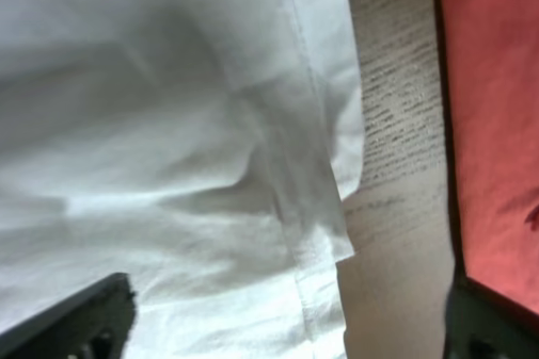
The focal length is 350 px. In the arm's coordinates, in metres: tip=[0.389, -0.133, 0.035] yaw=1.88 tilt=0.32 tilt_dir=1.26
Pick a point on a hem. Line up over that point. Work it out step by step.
Hem: pixel (314, 221)
Spot straight below the gripper: (260, 196)
Gap right in the picture ≈ 0.022 m
Gap up in the picture ≈ -0.017 m
Picture right, in the arm's axes = (cos(yaw), sin(yaw)) = (cos(1.88), sin(1.88)) = (-0.304, 0.953)
Picture up, in the arm's axes = (-sin(yaw), cos(yaw)) = (-0.953, -0.304)
Move = gap right × picture right + gap up × picture up = 0.022 × (-0.304, 0.953) + (-0.017) × (-0.953, -0.304) = (0.010, 0.026) m
Goal = tip + move = (0.389, -0.133) + (0.010, 0.026) = (0.399, -0.107) m
Length of the move = √(0.010² + 0.026²) = 0.028 m
Lined up already (within 0.02 m)? 0.028 ≥ 0.02, so no
